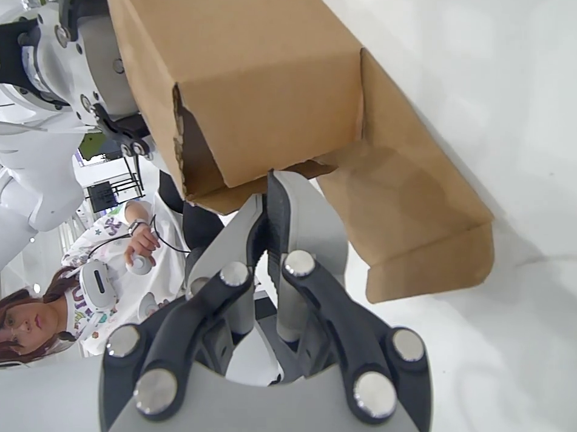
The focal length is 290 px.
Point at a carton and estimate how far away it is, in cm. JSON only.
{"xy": [247, 79], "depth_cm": 8.9}
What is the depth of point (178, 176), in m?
0.121
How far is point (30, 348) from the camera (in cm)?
76.7
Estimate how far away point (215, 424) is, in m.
0.051
